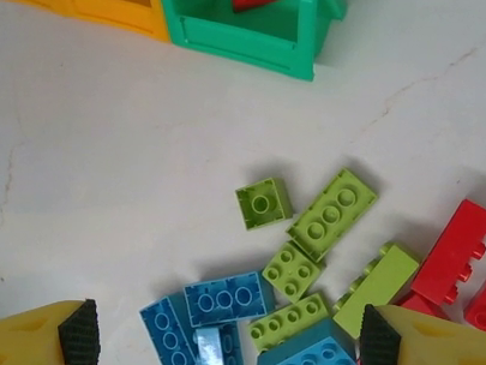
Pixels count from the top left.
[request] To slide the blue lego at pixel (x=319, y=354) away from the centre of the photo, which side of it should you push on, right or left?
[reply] left
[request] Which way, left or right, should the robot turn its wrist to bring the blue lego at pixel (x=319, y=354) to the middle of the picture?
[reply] right
